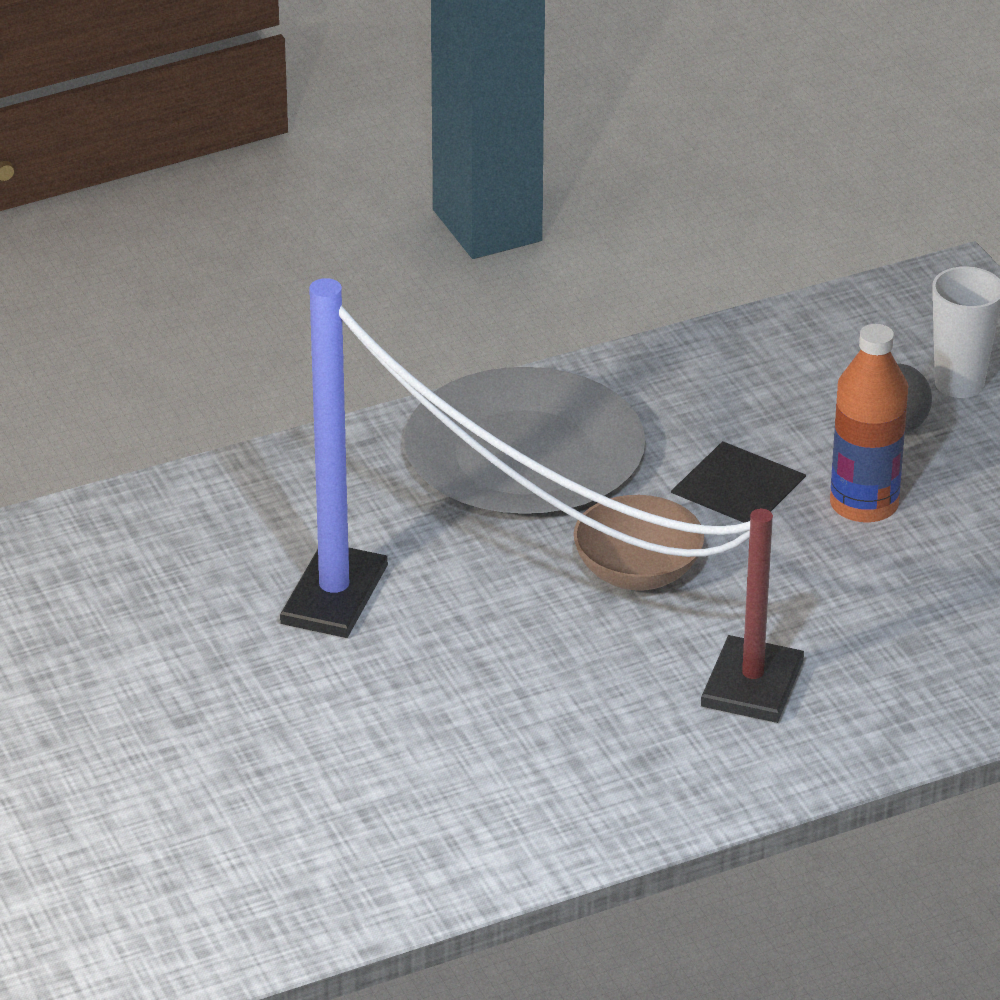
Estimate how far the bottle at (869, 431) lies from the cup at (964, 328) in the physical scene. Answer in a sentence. The distance is about 0.21 m.
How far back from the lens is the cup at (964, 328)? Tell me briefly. Somewhere near 3.78 m.
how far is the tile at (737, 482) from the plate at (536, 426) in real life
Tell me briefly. Just about 0.20 m.
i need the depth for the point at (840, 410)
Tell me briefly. Close to 3.64 m.
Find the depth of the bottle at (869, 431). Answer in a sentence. That's 3.63 m.
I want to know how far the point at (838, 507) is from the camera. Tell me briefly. Looks like 3.70 m.
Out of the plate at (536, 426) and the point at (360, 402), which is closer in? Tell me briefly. The plate at (536, 426), by the look of it.
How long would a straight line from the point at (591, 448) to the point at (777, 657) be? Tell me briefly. ~0.35 m
